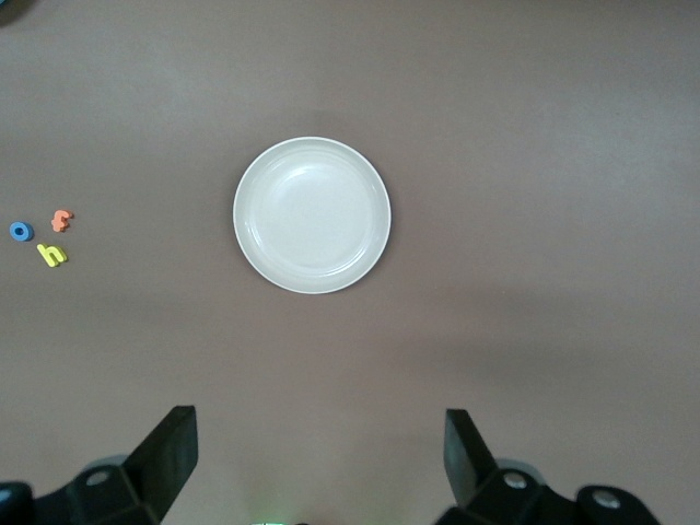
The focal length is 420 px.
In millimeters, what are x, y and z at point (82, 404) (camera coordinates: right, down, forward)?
(-402, 208, 623)

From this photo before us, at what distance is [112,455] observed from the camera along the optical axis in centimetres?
64.1

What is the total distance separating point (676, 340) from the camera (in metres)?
0.593

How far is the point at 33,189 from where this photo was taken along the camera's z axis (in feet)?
1.823

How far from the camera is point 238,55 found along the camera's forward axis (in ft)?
1.702

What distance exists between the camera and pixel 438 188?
551 mm

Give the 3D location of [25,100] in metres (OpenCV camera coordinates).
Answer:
(-0.414, -0.208, 0.532)

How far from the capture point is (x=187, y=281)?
1.907 feet

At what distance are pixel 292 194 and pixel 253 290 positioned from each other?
5.68 inches

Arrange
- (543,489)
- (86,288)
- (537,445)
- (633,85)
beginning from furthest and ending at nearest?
(537,445) > (86,288) > (633,85) > (543,489)

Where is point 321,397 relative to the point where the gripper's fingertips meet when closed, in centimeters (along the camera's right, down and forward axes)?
(-3.5, 13.5, 45.3)

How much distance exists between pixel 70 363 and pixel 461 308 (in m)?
0.567

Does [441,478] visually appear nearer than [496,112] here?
No

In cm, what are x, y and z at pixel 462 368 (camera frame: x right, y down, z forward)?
(15.6, 14.8, 60.4)

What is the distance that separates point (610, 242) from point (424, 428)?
368mm

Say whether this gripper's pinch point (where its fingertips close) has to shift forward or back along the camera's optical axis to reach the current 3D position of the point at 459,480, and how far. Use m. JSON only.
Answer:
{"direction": "back", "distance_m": 0.036}

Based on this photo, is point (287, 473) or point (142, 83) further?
point (287, 473)

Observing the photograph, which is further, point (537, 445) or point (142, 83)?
point (537, 445)

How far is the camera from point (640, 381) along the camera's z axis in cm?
60.6

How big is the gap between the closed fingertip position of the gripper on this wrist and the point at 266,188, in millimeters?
423

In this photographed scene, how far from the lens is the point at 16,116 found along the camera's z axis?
0.536 m

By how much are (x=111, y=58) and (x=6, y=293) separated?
0.356 metres

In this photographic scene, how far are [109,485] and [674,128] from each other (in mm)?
676

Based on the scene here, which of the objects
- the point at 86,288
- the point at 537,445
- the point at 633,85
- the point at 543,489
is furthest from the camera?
the point at 537,445

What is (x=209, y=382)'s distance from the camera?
614 millimetres

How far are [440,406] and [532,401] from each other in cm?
13.4

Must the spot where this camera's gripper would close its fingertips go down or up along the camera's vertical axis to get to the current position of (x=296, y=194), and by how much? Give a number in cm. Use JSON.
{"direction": "up", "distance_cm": 15.1}
